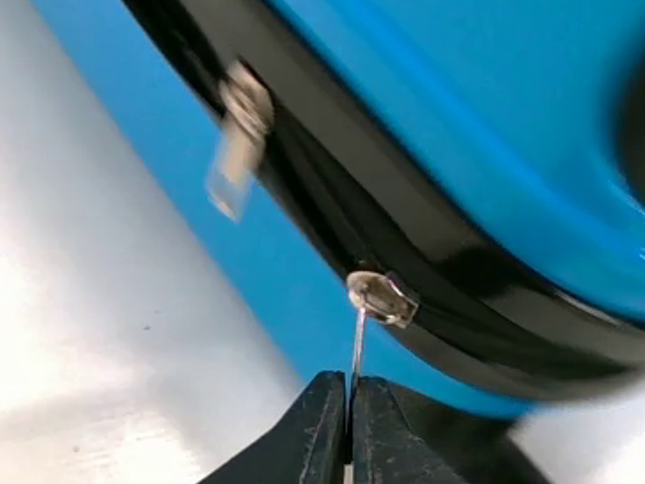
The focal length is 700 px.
Give me the direct distance from the surface at (181, 231) to the surface at (59, 383). It comes to 0.076 metres.
What's the z-distance of the surface at (330, 458) from the camera? Estimated at 0.102 metres.
depth of the surface at (73, 70) Roughly 0.316 metres.
What is the direct line distance between the surface at (73, 70) and the surface at (176, 300)? Roughly 0.121 metres.
